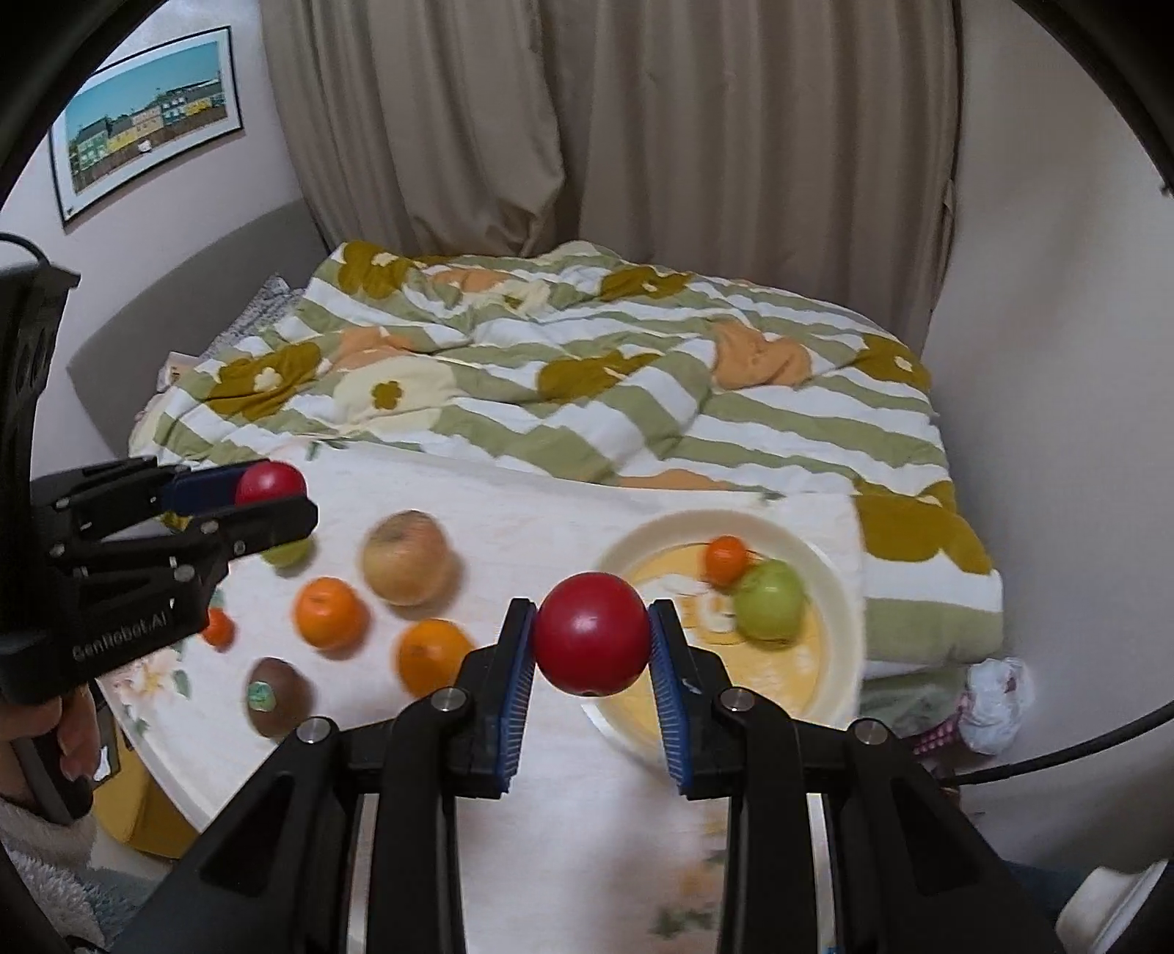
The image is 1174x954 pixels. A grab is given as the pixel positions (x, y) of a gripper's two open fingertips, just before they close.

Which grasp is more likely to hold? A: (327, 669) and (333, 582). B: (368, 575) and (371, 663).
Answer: A

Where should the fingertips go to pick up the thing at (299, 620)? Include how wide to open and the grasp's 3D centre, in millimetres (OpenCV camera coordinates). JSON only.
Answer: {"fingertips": [[306, 652], [361, 587]], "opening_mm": 72, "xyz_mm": [-201, 93, 307]}

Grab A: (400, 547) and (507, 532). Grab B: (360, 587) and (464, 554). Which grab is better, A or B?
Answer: B

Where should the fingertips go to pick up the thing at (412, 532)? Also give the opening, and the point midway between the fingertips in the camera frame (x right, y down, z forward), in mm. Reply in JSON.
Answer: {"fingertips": [[360, 596], [456, 531]], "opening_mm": 90, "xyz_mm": [-135, 47, 319]}

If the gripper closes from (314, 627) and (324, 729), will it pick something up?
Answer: No

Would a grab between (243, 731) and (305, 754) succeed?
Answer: No

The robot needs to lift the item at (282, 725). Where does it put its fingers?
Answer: [[277, 653], [292, 754]]

